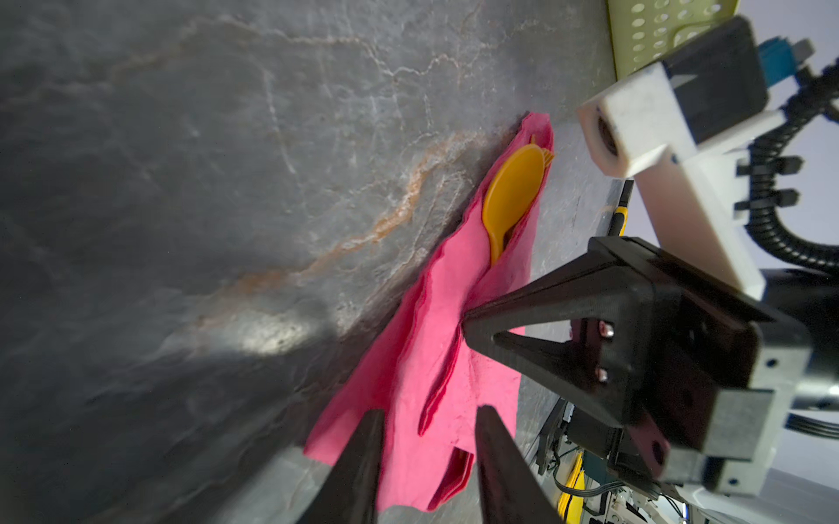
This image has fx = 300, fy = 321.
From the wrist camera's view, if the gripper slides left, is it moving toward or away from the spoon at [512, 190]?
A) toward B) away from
B) away from
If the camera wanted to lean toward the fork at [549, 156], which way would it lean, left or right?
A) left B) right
B) right
